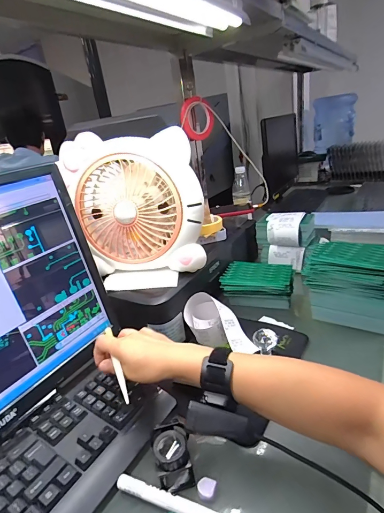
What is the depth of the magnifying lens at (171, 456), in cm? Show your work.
Edge pixels: (167, 423), (177, 493)
Real size ≈ 8.4 cm
Size in pixels = √((177 − 167)² + (493 − 423)²) = 71 px
Focal length ≈ 320 px
Depth = focal length × real size ÷ size in pixels = 320 × 8.4 ÷ 71 = 37.9 cm
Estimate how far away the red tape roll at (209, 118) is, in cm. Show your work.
Edge pixels: (196, 96), (196, 141)
Real size ≈ 13.0 cm
Size in pixels = 141 − 96 = 45 px
Depth = focal length × real size ÷ size in pixels = 320 × 13.0 ÷ 45 = 92.4 cm
